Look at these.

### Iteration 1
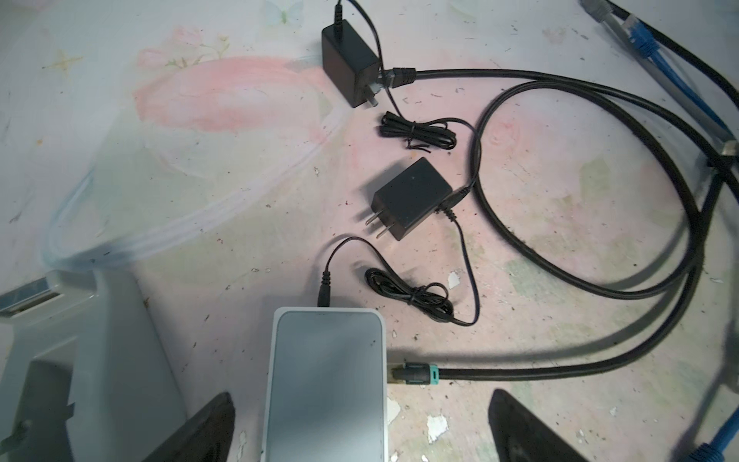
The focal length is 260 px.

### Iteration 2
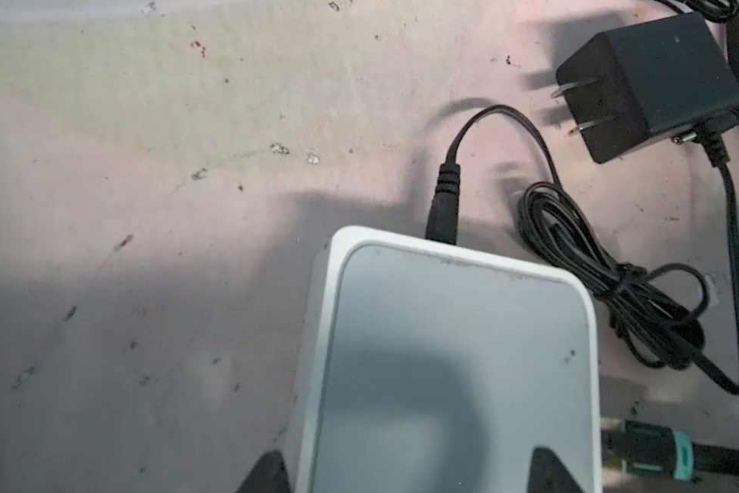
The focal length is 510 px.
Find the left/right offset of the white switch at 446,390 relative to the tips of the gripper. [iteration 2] Right: 9 mm

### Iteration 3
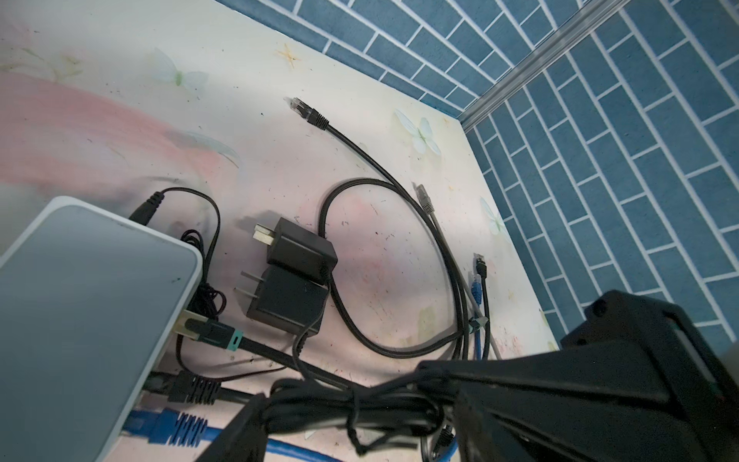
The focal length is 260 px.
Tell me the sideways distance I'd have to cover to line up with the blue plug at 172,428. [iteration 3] Left: 91 mm

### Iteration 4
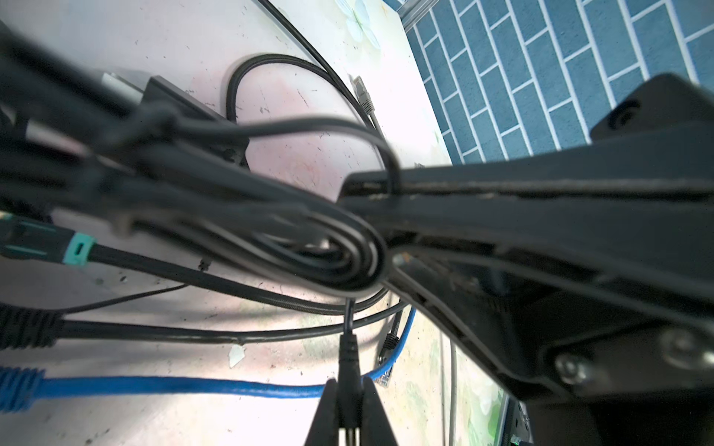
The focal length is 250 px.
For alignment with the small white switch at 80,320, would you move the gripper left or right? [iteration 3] Left
